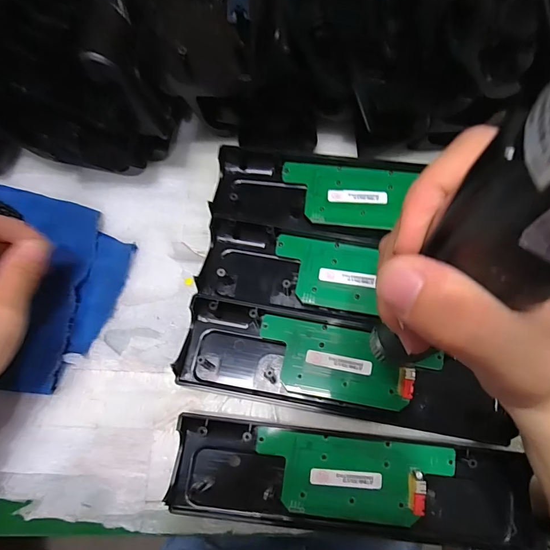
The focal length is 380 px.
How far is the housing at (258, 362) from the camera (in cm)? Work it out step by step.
Endpoints: (173, 361), (514, 428)
Real size ≈ 25.8 cm
Size in pixels = √((514 − 173)² + (428 − 361)²) = 348 px
Distance = focal length × real size / size in pixels = 380 × 25.8 / 348 = 28.2 cm
